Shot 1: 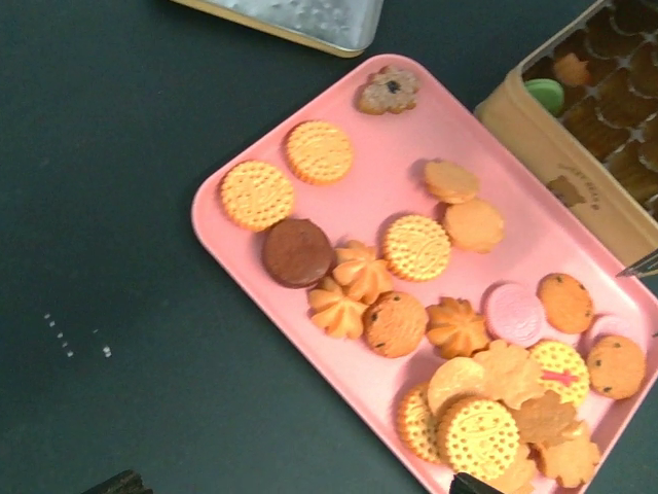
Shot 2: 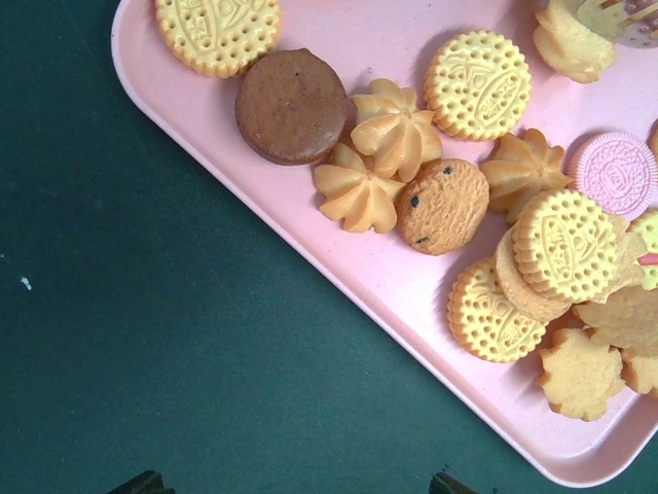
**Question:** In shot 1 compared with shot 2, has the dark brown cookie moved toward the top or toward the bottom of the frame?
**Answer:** toward the bottom

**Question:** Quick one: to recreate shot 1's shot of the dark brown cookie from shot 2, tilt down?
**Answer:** no

